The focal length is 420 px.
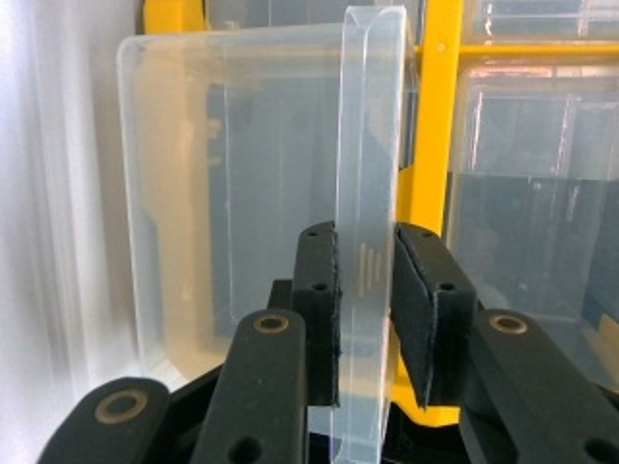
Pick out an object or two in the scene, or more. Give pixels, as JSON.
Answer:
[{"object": "clear lip", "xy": [366, 145]}]

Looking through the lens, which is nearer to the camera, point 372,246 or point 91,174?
point 372,246

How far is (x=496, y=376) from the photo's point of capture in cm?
5.9

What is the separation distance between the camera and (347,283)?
0.274 feet

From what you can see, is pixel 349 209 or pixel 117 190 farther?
pixel 117 190

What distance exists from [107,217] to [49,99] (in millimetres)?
44

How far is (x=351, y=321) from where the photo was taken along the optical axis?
0.278 feet

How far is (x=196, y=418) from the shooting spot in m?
0.07

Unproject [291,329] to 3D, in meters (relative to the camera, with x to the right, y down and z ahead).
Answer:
(-0.003, 0.016, 0.068)

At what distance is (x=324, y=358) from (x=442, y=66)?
0.10 m

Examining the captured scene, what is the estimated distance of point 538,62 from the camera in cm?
13.8

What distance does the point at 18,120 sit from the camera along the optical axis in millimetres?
120

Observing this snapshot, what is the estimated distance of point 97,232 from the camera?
0.497 feet

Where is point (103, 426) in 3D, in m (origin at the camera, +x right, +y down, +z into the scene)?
(-0.026, 0.024, 0.053)

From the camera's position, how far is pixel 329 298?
0.243ft

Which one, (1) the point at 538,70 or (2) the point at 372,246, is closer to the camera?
(2) the point at 372,246

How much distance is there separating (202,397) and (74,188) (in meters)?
0.10

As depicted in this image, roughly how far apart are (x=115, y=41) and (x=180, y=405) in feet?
0.45
